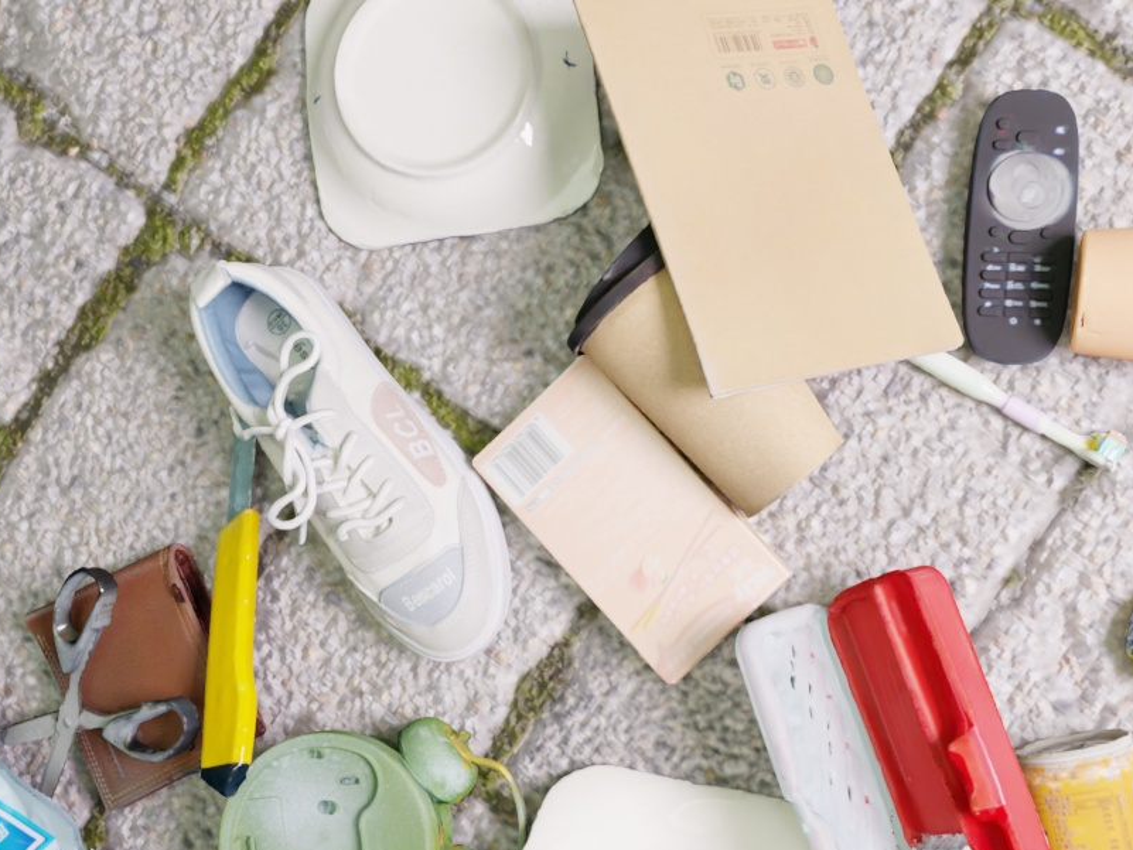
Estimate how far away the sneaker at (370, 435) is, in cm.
66.5
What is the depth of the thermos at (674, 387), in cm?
63.7
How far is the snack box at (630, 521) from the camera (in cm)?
66.8
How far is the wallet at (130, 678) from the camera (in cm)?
71.4
